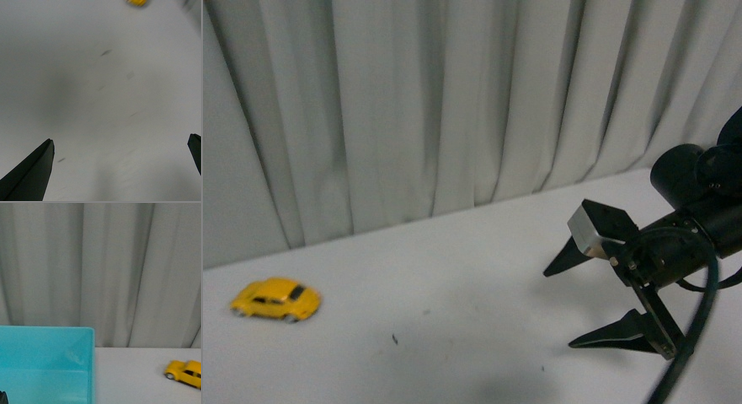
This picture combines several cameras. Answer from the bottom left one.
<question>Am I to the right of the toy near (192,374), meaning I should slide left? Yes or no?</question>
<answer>no</answer>
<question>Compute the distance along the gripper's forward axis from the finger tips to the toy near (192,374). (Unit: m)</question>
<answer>0.305 m</answer>
